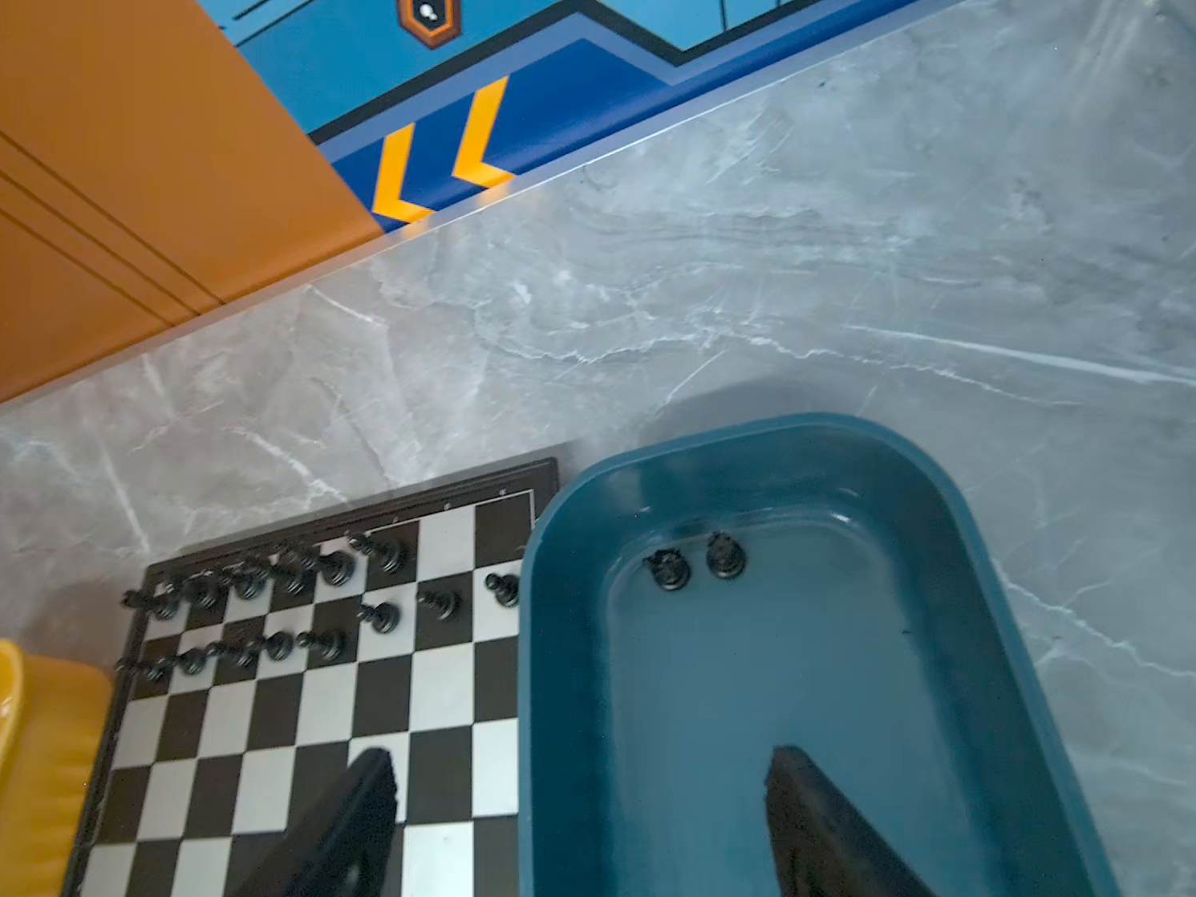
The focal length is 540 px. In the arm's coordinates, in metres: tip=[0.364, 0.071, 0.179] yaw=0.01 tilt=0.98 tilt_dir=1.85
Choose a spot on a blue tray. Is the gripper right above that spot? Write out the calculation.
Blue tray: at (855, 653)
Spot straight below the gripper: (713, 758)
Offset right in the picture ≈ 0.063 m
Offset up in the picture ≈ 0.036 m
Picture right, in the arm's axes = (cos(yaw), sin(yaw)) = (cos(0.01), sin(0.01)) = (1.000, 0.010)
Picture up, in the arm's axes = (-sin(yaw), cos(yaw)) = (-0.010, 1.000)
Move = offset right × picture right + offset up × picture up = 0.063 × (1.000, 0.010) + 0.036 × (-0.010, 1.000) = (0.063, 0.037) m
Target = tip + move = (0.364, 0.071) + (0.063, 0.037) = (0.427, 0.108) m
Distance to move = √(0.063² + 0.037²) = 0.073 m
Lined up (within 0.02 m)? 0.073 ≥ 0.02, so no
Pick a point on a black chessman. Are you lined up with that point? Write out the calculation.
Black chessman: at (384, 553)
Spot straight below the gripper: (713, 758)
Offset right in the picture ≈ -0.164 m
Offset up in the picture ≈ 0.096 m
Picture right, in the arm's axes = (cos(yaw), sin(yaw)) = (cos(0.01), sin(0.01)) = (1.000, 0.010)
Picture up, in the arm's axes = (-sin(yaw), cos(yaw)) = (-0.010, 1.000)
Move = offset right × picture right + offset up × picture up = -0.164 × (1.000, 0.010) + 0.096 × (-0.010, 1.000) = (-0.165, 0.094) m
Target = tip + move = (0.364, 0.071) + (-0.165, 0.094) = (0.199, 0.165) m
Distance to move = √((-0.165)² + 0.094²) = 0.190 m
Lined up (within 0.02 m)? 0.190 ≥ 0.02, so no
